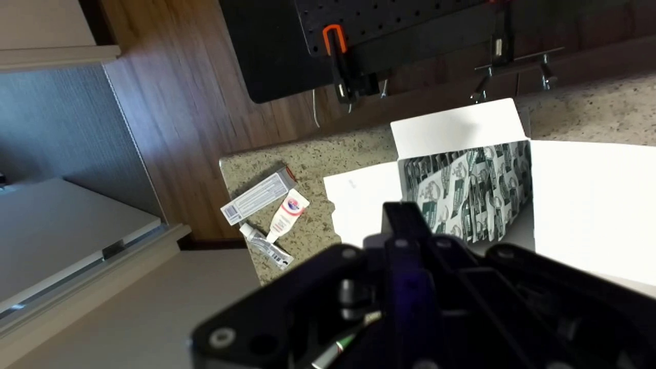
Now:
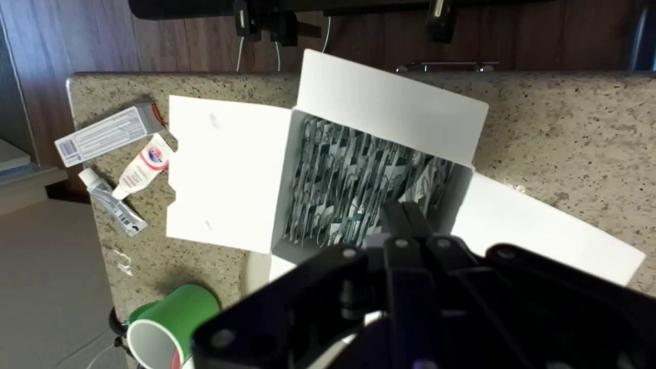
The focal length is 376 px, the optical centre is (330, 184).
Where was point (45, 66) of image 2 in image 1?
[160, 143]
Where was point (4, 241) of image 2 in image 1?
[160, 291]
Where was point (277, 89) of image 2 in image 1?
[380, 138]
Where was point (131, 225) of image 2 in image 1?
[282, 261]
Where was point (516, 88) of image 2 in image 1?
[580, 98]
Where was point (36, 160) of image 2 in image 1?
[165, 221]
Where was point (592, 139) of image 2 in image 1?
out of view
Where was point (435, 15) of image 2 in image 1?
[497, 54]
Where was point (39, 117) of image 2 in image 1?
[161, 185]
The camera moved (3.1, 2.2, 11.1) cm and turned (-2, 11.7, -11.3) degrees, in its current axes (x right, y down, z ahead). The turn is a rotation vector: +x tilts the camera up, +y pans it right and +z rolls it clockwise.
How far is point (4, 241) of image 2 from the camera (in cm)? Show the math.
Match in image 1: (160, 291)
Lens distortion: small
With the camera's turn undone = (160, 291) rotated by (2, -11.7, 11.3) degrees = (39, 242)
Disparity in x = 39 - 4 = 35 px
Pixels from centre = 39 - 330 = -291 px
Depth = (focal length × move right - pixels from centre × move ahead) / disparity = (376 × 3.1 - (-291) × 11.1) / 35 = (1165.6 - (-3230.1)) / 35 = 4395.7 / 35 = 125.6 cm
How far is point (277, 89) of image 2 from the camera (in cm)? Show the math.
Match in image 1: (380, 138)
Lens distortion: small
With the camera's turn undone = (380, 138) rotated by (2, -11.7, 11.3) degrees = (313, 128)
Disparity in y = 128 - 89 = 39 px
Pixels from centre = 128 - 184 = -56 px
Depth = (focal length × move down - pixels from centre × move ahead) / disparity = (376 × 2.2 - (-56) × 11.1) / 39 = (827.2 - (-621.6)) / 39 = 1448.8 / 39 = 37.1 cm
